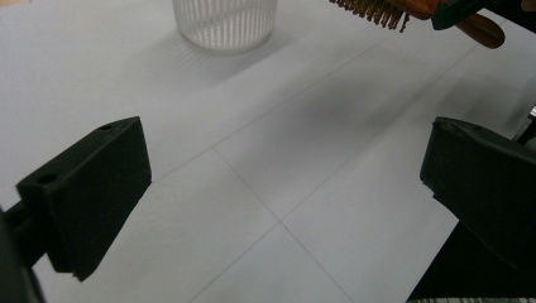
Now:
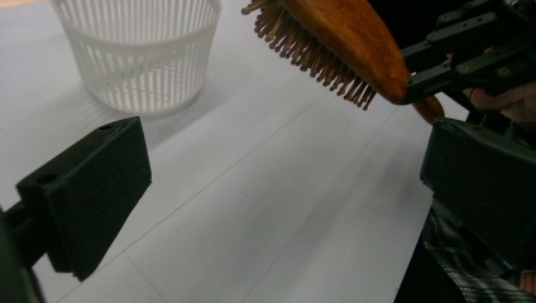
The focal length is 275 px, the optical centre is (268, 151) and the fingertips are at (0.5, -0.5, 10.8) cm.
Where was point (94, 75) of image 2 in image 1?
[186, 21]
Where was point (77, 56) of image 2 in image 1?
[174, 5]
